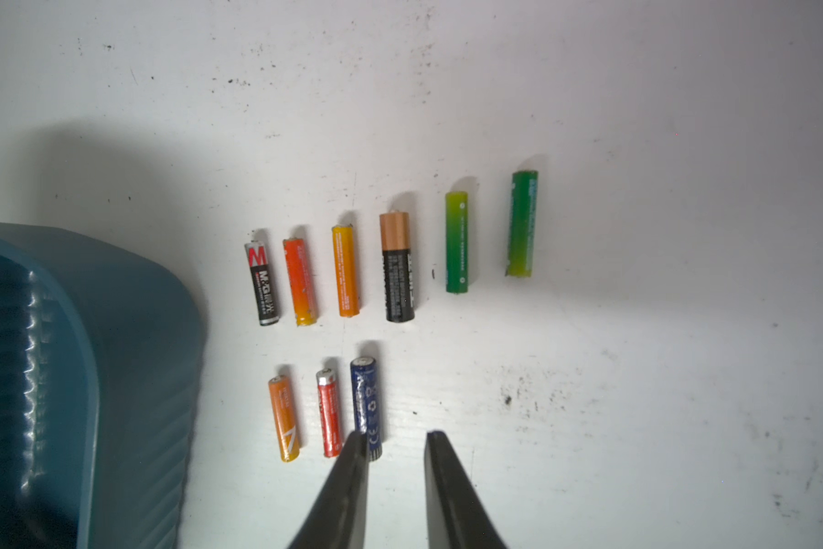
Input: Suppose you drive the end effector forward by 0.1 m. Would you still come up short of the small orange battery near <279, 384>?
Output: no
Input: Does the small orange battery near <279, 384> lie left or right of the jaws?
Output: left
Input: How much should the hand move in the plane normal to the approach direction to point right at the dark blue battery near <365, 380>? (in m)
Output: 0.012 m to the left, 0.025 m down
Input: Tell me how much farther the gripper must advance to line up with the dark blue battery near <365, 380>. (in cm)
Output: 5.3 cm
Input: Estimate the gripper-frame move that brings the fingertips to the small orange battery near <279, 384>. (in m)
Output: 0.060 m to the left, 0.037 m down, 0.062 m forward
